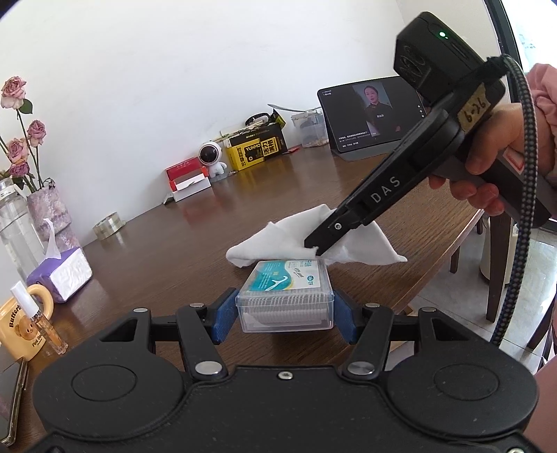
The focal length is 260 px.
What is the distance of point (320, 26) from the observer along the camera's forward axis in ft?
2.825

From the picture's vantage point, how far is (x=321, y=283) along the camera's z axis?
5.64 inches

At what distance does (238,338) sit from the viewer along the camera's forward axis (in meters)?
0.184

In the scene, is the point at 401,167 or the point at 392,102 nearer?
the point at 401,167

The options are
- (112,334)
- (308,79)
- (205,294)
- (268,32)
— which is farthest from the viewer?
(308,79)

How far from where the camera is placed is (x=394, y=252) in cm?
18.2

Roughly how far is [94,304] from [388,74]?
145.2cm

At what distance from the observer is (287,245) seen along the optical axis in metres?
0.209

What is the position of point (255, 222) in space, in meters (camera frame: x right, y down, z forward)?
(-0.044, -0.011, 0.385)

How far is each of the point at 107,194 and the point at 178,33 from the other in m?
0.589

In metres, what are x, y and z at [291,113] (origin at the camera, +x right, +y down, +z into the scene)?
(0.024, -0.411, 0.854)

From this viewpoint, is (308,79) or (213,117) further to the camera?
(308,79)

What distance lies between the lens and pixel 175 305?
9.68 inches

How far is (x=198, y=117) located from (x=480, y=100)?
2.702 feet

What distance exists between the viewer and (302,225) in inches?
8.28

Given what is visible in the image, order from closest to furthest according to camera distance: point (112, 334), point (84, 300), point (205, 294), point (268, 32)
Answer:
point (112, 334) < point (205, 294) < point (84, 300) < point (268, 32)

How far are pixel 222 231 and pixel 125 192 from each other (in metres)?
0.530

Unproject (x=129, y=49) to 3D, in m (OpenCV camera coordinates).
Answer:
(-0.507, -0.586, 0.575)

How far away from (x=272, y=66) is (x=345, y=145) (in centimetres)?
49.0

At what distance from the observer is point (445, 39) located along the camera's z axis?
0.097m

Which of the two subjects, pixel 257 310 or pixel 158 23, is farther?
pixel 158 23

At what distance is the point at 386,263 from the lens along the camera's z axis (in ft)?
0.611

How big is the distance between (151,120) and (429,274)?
2.724 feet
